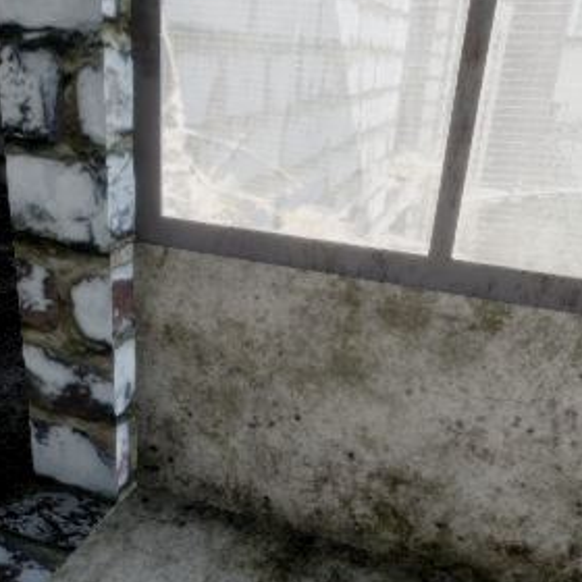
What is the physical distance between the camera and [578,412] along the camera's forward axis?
5.12 feet

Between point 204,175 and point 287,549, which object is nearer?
point 287,549

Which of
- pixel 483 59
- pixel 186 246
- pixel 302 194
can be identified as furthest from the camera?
pixel 302 194

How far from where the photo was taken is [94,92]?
156cm

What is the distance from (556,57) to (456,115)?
21.7ft

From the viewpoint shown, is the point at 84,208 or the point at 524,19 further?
the point at 524,19

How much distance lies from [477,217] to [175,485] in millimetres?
6669

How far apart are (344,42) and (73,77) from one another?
231 centimetres

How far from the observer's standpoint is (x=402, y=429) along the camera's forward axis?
67.3 inches

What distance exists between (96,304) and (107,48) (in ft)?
2.07

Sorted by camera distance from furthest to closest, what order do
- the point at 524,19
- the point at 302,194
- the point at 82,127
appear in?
the point at 524,19 > the point at 302,194 > the point at 82,127

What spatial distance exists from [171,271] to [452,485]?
36.4 inches

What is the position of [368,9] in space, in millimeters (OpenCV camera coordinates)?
(437, -1623, 4021)

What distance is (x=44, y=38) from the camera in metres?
1.56

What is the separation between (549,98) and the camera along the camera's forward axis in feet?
24.4

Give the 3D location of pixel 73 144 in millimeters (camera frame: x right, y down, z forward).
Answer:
(-535, -352, 1620)

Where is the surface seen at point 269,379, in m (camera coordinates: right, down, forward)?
(-0.06, 0.24, 1.78)

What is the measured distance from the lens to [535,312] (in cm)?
152

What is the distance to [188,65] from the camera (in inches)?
76.2

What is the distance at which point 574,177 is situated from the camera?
3953 cm

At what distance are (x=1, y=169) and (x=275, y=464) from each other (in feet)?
15.8

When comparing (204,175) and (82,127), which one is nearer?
(82,127)

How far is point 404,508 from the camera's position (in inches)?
70.0
